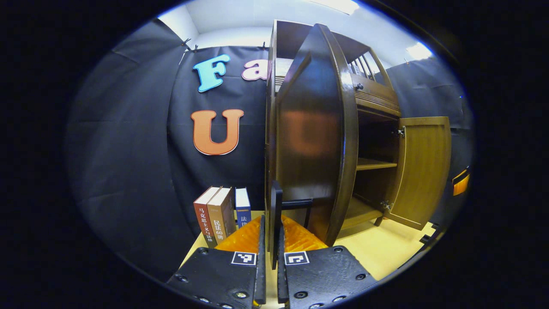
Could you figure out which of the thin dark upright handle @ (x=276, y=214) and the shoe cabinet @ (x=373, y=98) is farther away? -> shoe cabinet
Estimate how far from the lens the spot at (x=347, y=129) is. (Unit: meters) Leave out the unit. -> 0.094
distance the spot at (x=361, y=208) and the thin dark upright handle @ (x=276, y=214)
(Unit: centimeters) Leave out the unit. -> 67.0
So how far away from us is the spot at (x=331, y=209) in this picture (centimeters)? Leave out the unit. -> 10.3
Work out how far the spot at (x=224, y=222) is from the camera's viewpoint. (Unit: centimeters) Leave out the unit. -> 32.9
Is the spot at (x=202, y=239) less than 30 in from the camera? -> Yes.
